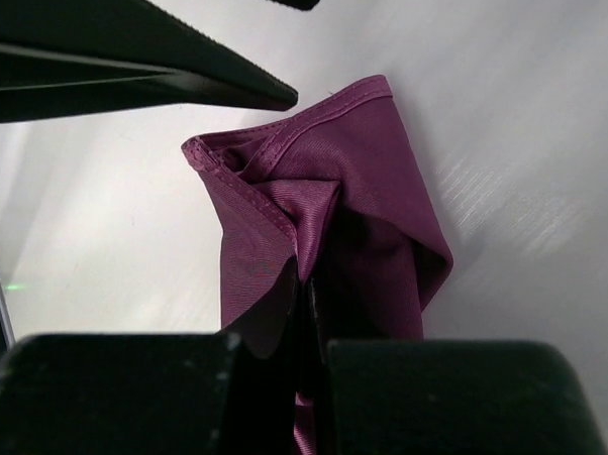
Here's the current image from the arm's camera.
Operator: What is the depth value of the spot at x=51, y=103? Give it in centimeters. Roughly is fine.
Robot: 9 centimeters.
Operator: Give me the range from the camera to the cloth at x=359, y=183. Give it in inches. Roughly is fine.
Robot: 5 inches.
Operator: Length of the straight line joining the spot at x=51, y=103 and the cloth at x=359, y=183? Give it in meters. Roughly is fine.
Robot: 0.08 meters.
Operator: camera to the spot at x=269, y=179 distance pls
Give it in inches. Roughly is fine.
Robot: 5 inches.
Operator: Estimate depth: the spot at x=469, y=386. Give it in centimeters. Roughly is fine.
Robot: 3 centimeters.
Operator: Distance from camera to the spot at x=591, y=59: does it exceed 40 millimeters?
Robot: Yes.
